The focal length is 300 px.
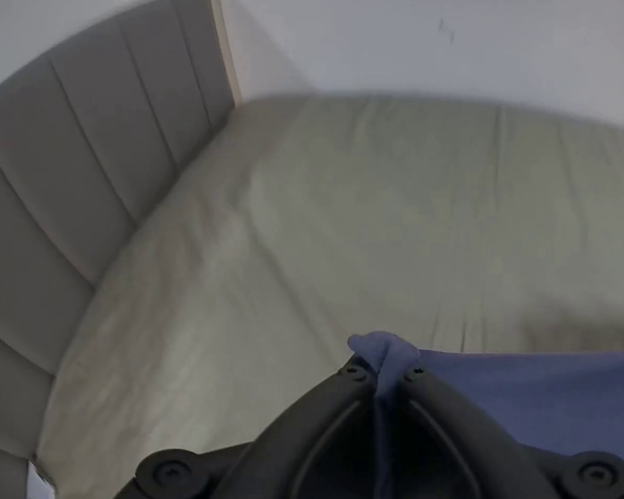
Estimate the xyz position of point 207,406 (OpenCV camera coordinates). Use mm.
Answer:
(-124, 173, 301)

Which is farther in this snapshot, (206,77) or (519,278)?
(206,77)

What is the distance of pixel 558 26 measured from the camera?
403mm

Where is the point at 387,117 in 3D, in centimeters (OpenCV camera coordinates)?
(15.7, -28.9, 59.7)

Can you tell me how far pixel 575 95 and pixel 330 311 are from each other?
846 mm

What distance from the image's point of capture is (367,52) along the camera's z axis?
0.645m

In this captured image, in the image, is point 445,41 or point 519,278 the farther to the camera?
point 445,41

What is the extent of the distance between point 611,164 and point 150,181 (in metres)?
0.980

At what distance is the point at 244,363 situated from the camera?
0.325 metres

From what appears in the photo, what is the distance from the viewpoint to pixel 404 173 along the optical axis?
1.542 ft

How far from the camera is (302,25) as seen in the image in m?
0.632

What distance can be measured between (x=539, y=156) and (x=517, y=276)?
0.311 metres

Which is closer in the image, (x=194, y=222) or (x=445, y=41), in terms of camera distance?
(x=194, y=222)

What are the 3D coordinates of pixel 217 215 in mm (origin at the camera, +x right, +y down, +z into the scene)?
(-159, -53, 487)

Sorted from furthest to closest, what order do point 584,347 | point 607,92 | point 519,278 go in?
point 607,92 > point 519,278 > point 584,347

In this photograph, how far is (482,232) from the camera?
0.367 metres

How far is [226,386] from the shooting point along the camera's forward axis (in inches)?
12.28

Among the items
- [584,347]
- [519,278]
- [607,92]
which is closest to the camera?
[584,347]

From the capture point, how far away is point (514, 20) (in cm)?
44.8

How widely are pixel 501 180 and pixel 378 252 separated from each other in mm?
261

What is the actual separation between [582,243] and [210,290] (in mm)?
536

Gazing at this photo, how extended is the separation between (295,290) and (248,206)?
0.183 metres

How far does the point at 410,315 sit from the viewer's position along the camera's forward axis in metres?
0.321
